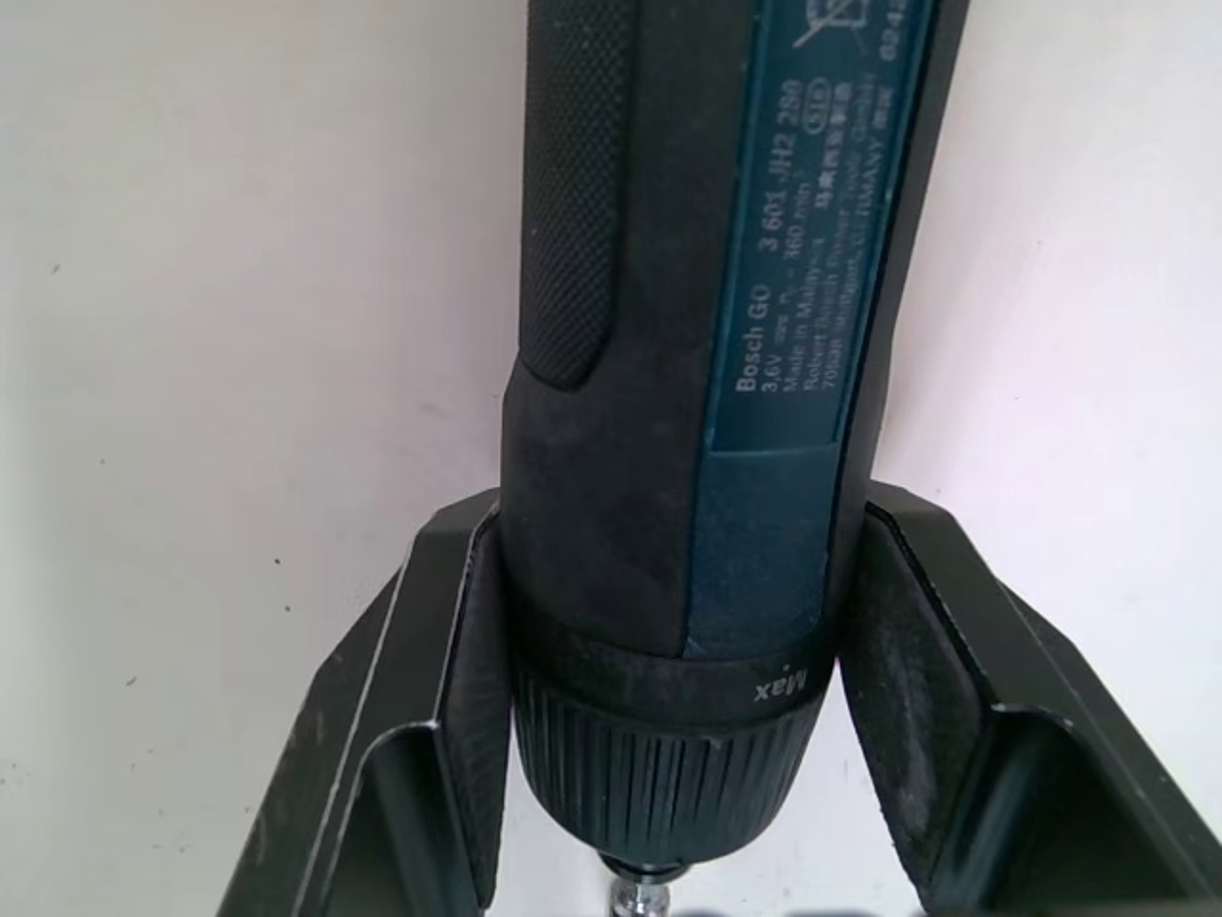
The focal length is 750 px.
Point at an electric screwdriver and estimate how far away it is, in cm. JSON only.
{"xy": [732, 151], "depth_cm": 5.6}
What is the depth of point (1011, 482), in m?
0.111
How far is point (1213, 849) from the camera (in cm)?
5.2
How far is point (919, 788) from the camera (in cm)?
6.8
